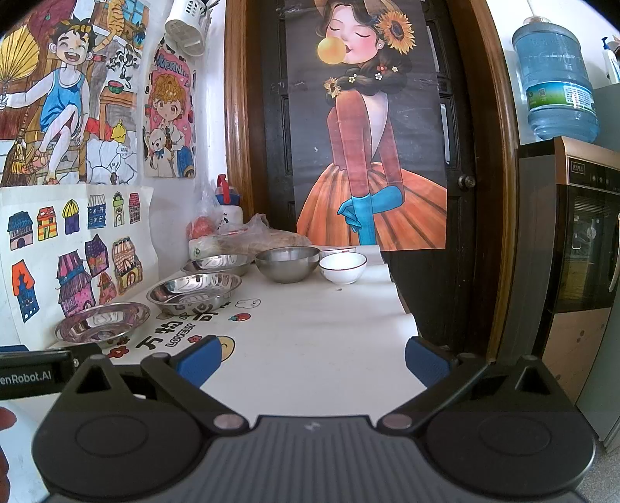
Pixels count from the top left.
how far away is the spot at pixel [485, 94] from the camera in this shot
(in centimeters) 76.6 centimeters
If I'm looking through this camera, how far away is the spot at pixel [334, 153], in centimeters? 102.2 centimeters
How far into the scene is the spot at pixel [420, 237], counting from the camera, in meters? 1.091 meters
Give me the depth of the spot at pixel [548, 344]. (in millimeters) 589 millimeters
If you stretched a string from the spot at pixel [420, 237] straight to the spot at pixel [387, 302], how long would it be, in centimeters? 76.5 centimeters
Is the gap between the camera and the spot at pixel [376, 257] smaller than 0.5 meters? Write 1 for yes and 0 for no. 0
